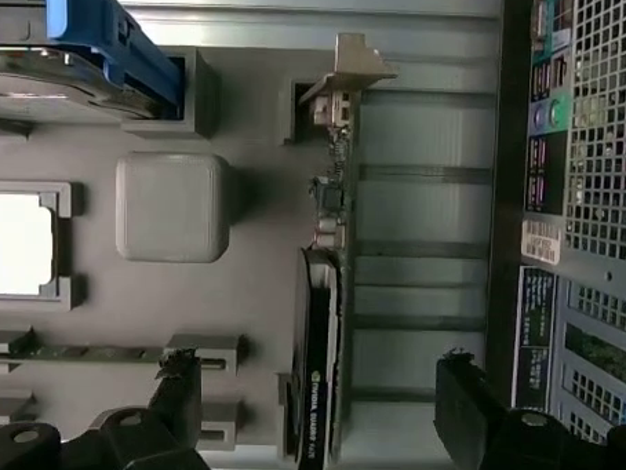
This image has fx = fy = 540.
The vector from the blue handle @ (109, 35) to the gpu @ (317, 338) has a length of 0.131 metres.
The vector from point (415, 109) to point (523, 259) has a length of 0.094 metres.
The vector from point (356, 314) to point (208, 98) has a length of 0.137 metres.
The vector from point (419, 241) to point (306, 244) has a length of 0.060 metres.
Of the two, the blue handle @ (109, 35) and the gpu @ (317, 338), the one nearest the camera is the blue handle.
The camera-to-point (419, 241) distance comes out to 0.291 metres.
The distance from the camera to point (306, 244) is 0.285 metres.
